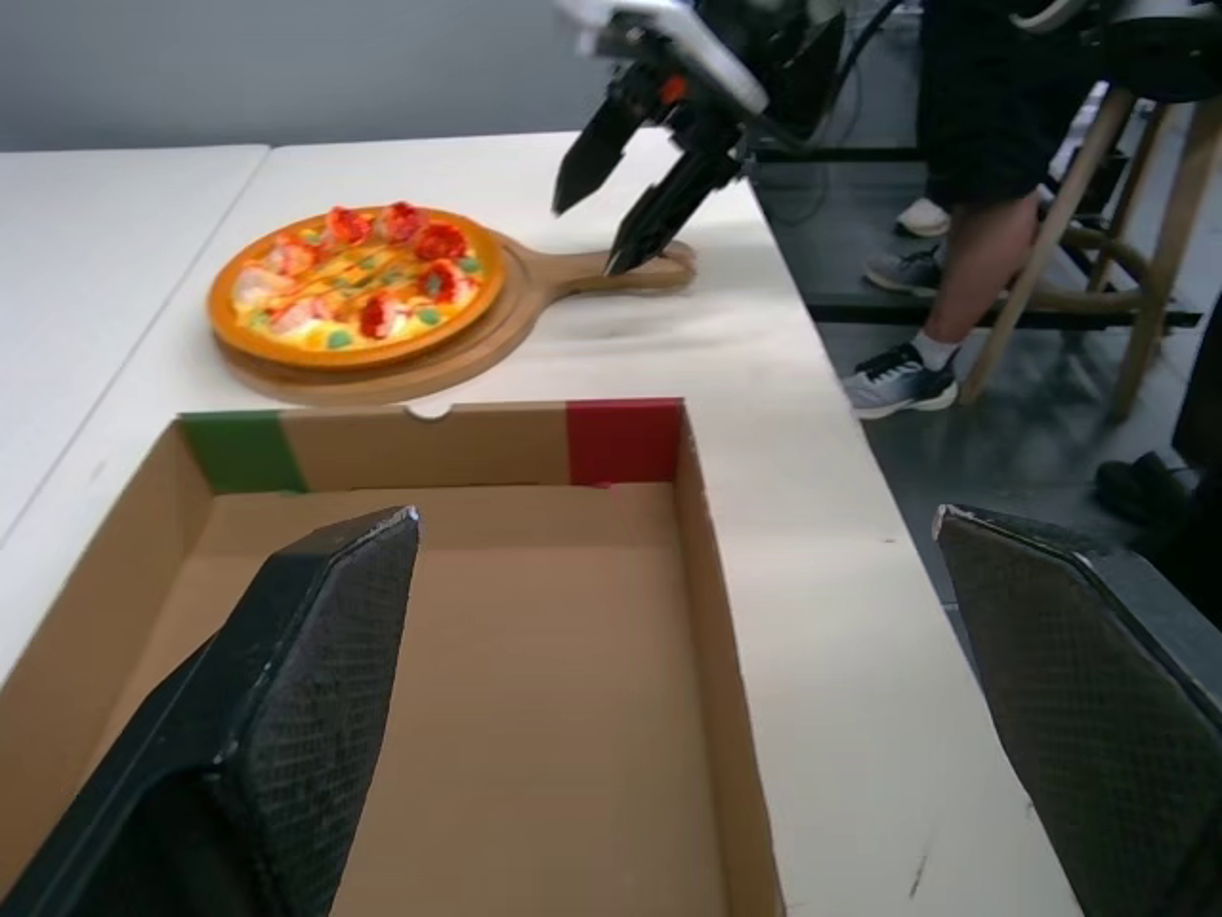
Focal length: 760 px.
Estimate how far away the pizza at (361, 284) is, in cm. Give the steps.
True span ≈ 15.5 cm
Edge pixels: (215, 294), (501, 276)
Span in the image = √((501 − 215)² + (294 − 276)²) = 287 px
Depth = focal length × true span ÷ span in the image = 760 × 15.5 ÷ 287 = 41.0 cm
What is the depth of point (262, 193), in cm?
57.2
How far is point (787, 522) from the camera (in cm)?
32.7
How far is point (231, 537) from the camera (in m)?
0.325
